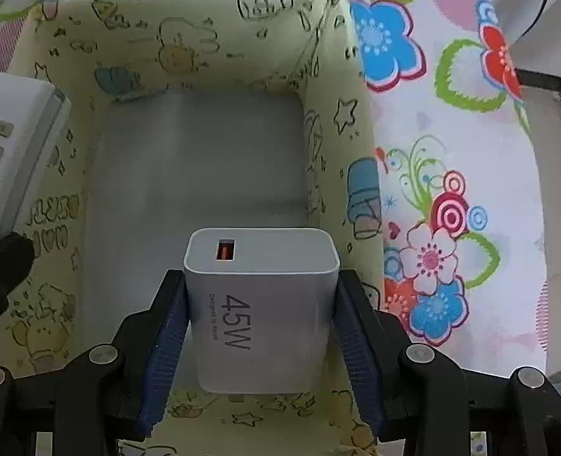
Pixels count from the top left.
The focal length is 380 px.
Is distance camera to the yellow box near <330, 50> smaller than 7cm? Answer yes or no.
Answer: No
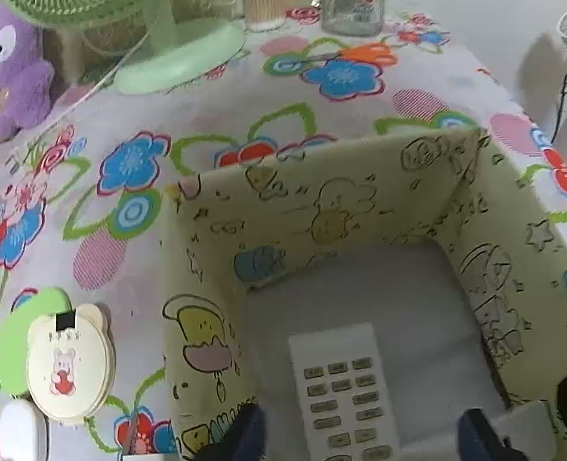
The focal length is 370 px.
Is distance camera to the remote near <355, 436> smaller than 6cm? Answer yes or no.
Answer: No
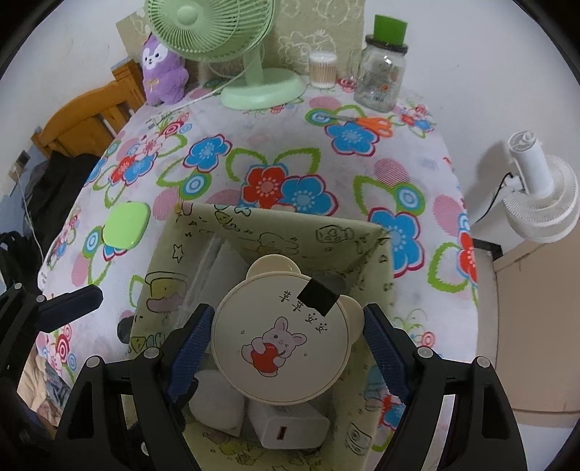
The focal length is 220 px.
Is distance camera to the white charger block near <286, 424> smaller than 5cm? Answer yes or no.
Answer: No
